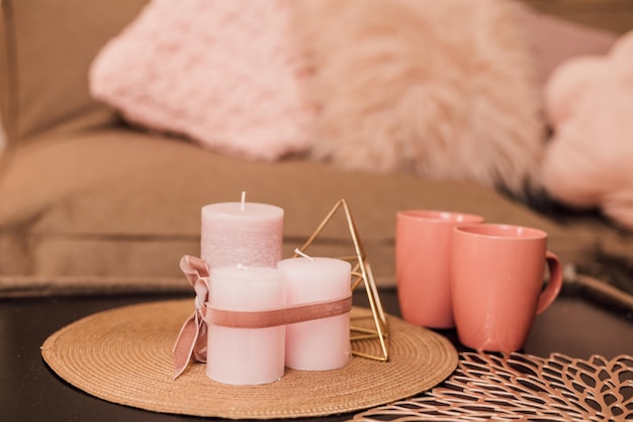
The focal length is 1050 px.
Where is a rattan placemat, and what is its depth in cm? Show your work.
Pixel: (148, 369)
Edges: (44, 357), (448, 375)
Apparent span = sqrt((448 - 44)^2 + (375 - 357)^2) = 404 px
Actual span ≈ 34.2 cm
Depth = focal length * actual span / apparent span = 1050 * 34.2 / 404 = 88.9 cm
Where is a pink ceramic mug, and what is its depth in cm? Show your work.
Pixel: (501, 283)
Edges: (488, 350), (511, 226)
Apparent span = sqrt((511 - 488)^2 + (350 - 226)^2) = 126 px
Actual span ≈ 11.9 cm
Depth = focal length * actual span / apparent span = 1050 * 11.9 / 126 = 99.2 cm
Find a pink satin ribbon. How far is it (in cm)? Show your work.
Pixel: (236, 318)
Edges: (185, 322), (351, 304)
Apparent span = sqrt((351 - 185)^2 + (322 - 304)^2) = 167 px
Actual span ≈ 14.1 cm
Depth = focal length * actual span / apparent span = 1050 * 14.1 / 167 = 88.7 cm
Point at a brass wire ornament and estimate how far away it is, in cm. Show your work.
Pixel: (357, 279)
Edges: (333, 206), (383, 360)
Apparent span = sqrt((383 - 333)^2 + (360 - 206)^2) = 162 px
Actual span ≈ 15.5 cm
Depth = focal length * actual span / apparent span = 1050 * 15.5 / 162 = 100.5 cm
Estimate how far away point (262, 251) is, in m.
0.905
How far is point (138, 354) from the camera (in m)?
0.926
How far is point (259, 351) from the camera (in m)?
0.860
